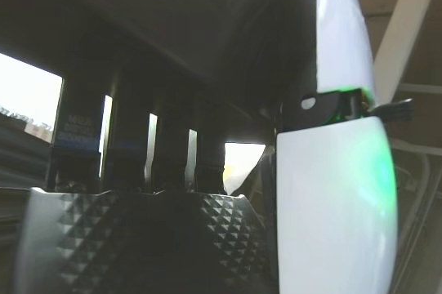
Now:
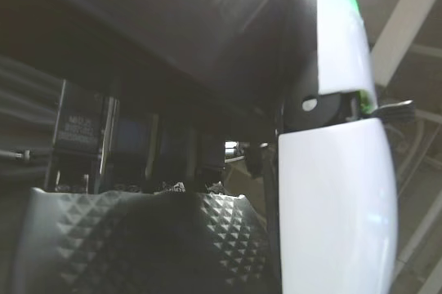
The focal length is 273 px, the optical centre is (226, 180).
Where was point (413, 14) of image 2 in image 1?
[397, 56]
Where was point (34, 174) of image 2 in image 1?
out of view
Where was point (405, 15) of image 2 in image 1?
[389, 58]
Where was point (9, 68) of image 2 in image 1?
out of view
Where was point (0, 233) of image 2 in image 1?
out of view
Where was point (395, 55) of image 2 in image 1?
[386, 95]
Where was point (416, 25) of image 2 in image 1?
[401, 66]
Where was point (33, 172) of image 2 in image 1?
out of view
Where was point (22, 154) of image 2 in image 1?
out of view
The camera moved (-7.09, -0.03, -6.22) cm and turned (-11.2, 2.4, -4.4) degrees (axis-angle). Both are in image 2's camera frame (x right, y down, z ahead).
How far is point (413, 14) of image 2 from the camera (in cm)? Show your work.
Same point in image 1: (397, 56)
Lens distortion: too large to triangulate
Estimated depth: about 170.9 cm
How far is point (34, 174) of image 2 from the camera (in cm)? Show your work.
Same point in image 1: out of view, so can't triangulate
Estimated depth: about 55.9 cm
